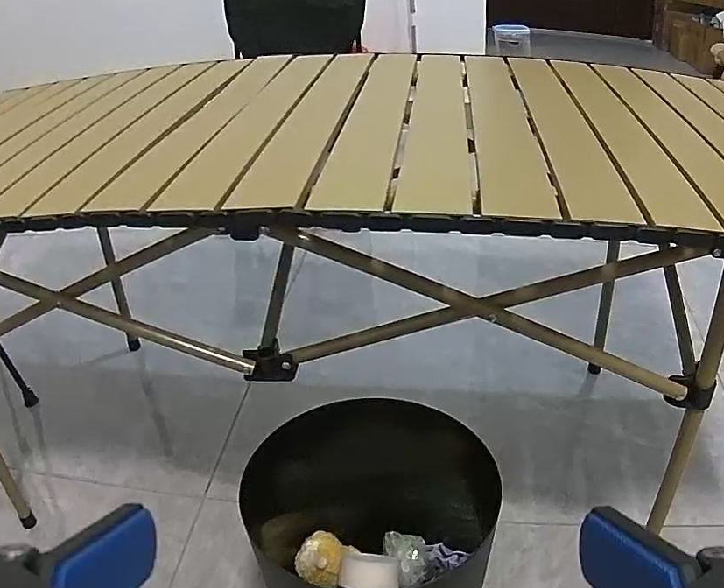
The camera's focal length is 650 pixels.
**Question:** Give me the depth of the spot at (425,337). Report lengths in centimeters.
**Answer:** The spot at (425,337) sits about 114 centimeters away.

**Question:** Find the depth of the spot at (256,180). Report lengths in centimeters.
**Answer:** Depth: 49 centimeters.

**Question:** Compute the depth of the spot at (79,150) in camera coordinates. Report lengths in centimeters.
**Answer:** 61 centimeters from the camera.

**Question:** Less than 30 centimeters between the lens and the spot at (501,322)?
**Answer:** Nope

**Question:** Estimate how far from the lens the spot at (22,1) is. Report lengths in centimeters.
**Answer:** Roughly 202 centimeters.

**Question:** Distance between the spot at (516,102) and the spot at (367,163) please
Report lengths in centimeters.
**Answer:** Roughly 24 centimeters in a straight line.

